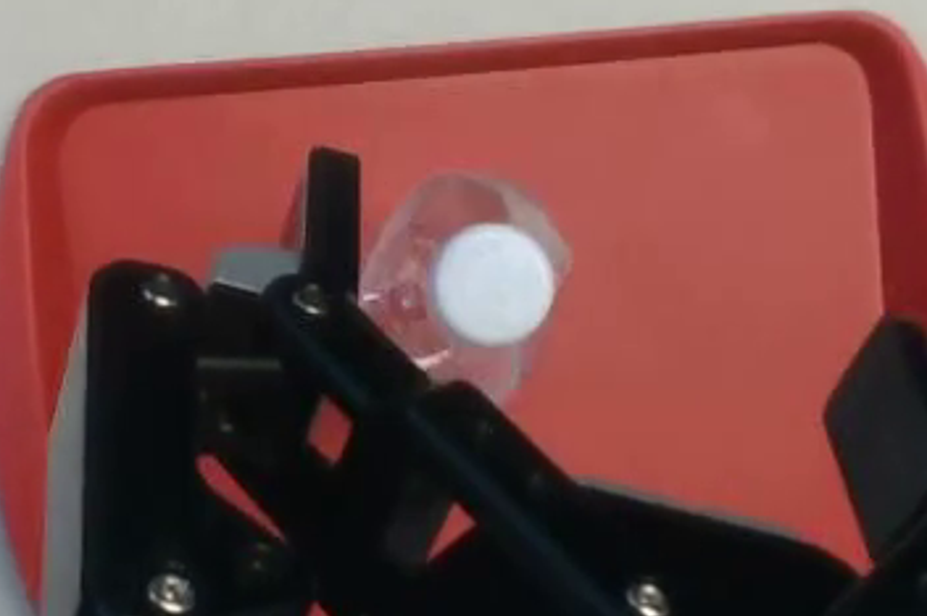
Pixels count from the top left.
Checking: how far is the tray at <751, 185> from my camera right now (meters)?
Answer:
The depth is 0.642 m.
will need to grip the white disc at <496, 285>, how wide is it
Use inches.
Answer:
The white disc at <496, 285>: about 1.3 in.
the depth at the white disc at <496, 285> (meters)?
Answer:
Depth: 0.416 m.
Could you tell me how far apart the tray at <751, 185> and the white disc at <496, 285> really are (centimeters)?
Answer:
26.3 cm
